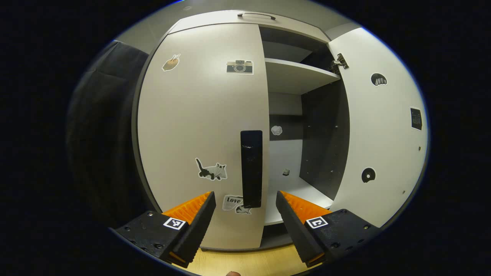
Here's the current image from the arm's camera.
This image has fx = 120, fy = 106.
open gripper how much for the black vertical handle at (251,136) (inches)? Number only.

1.1

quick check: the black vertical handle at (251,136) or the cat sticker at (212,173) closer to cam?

black vertical handle

